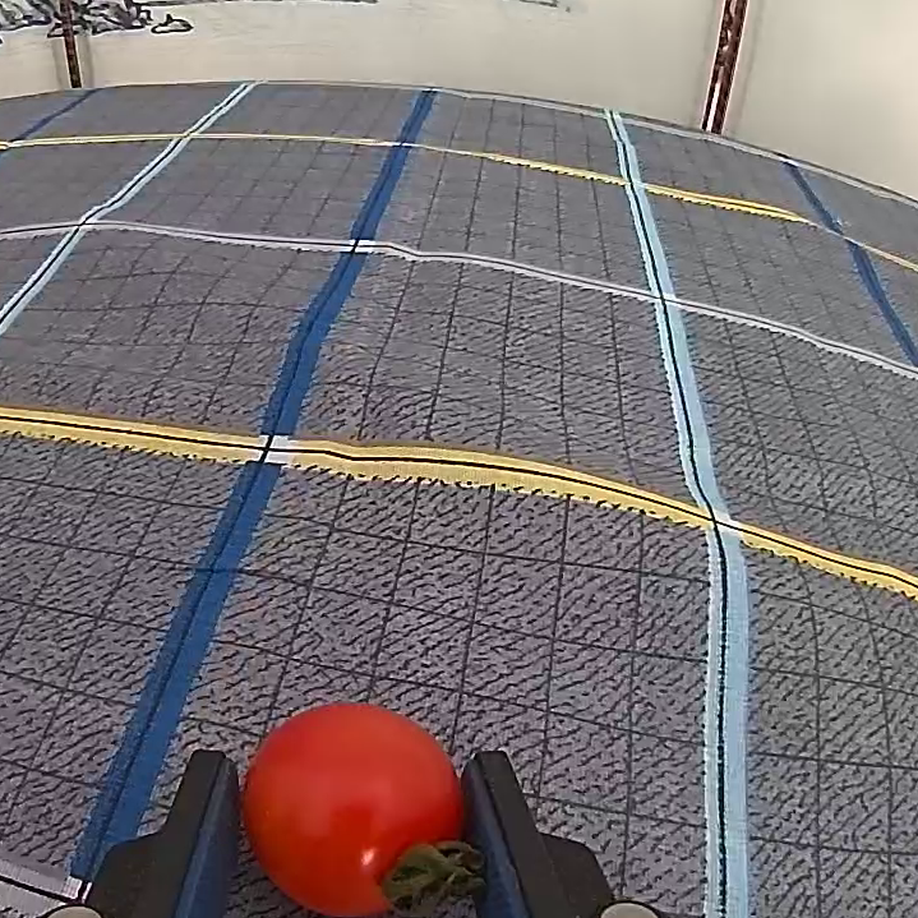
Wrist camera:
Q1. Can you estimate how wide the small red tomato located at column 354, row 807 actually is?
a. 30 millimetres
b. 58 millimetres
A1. a

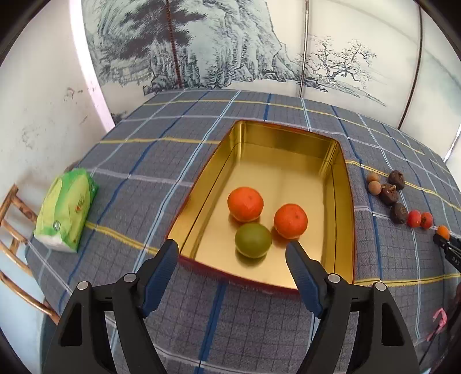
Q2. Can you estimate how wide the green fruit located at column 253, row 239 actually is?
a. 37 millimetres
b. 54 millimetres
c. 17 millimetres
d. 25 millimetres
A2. a

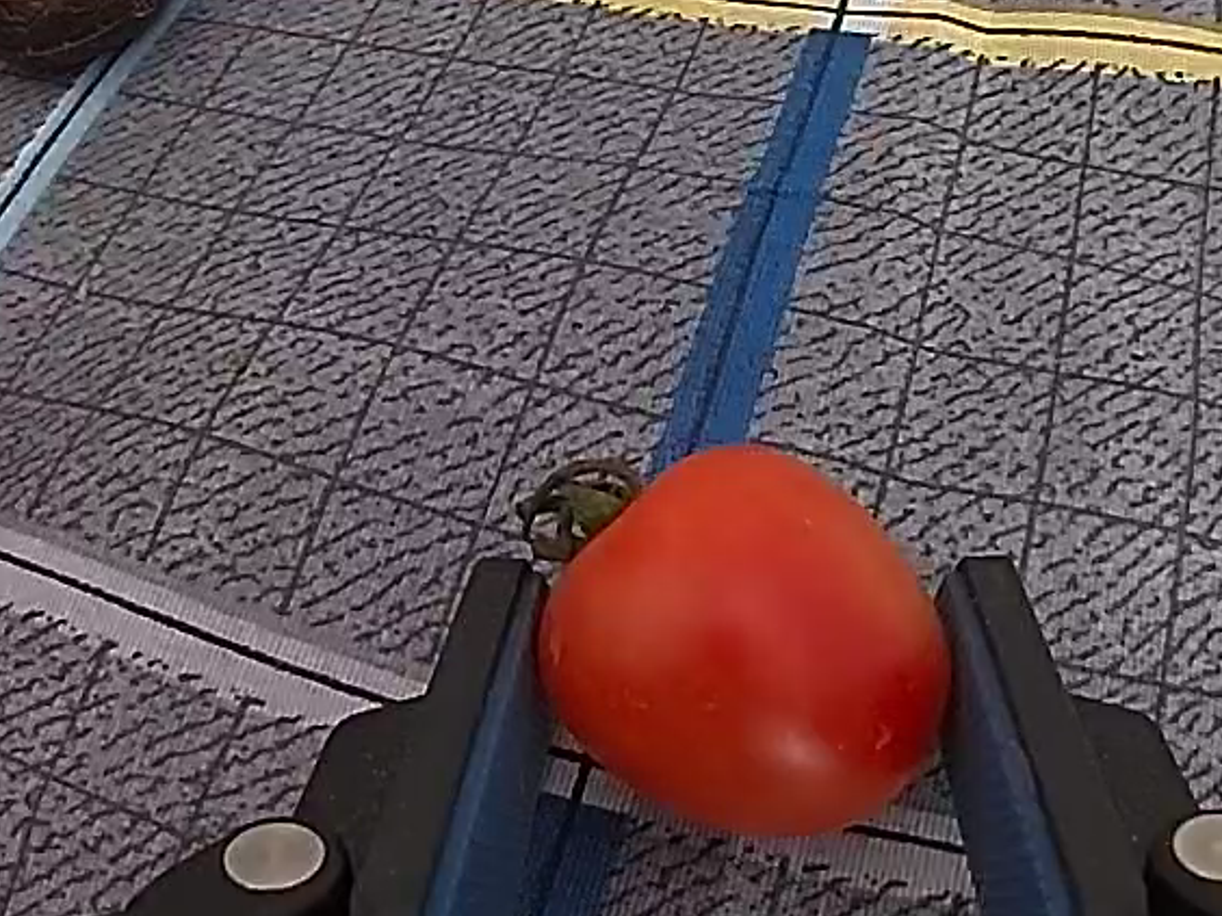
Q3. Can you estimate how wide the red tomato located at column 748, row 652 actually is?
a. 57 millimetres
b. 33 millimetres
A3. b

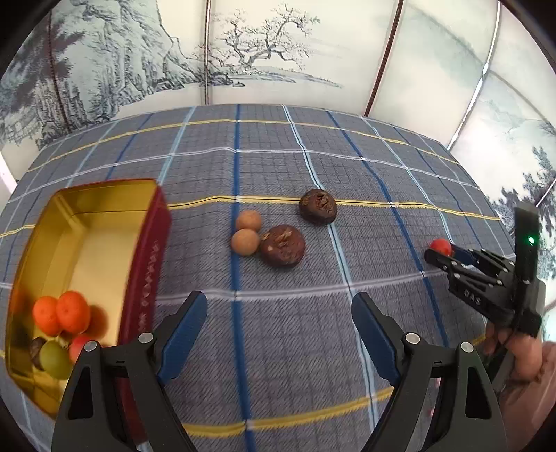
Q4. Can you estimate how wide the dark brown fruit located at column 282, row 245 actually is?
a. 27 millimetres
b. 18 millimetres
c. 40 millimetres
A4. c

